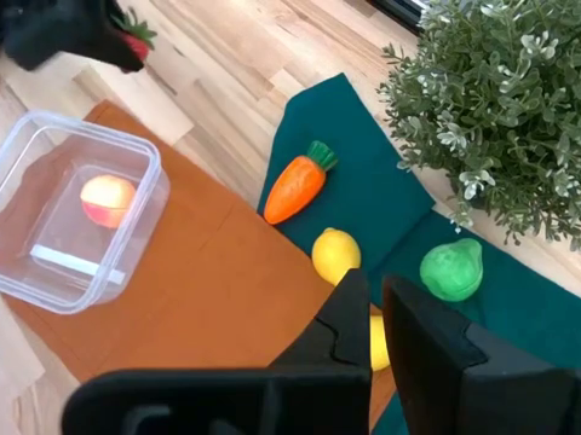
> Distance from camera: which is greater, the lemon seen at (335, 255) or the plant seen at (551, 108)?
That would be the lemon.
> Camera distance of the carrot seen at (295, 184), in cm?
It's roughly 37.1 centimetres from the lens.
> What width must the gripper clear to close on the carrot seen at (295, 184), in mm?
Around 39 millimetres, I'd say.
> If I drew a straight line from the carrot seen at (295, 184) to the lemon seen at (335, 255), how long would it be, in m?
0.080 metres
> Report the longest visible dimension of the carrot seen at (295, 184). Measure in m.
Around 0.092 metres, longest side.
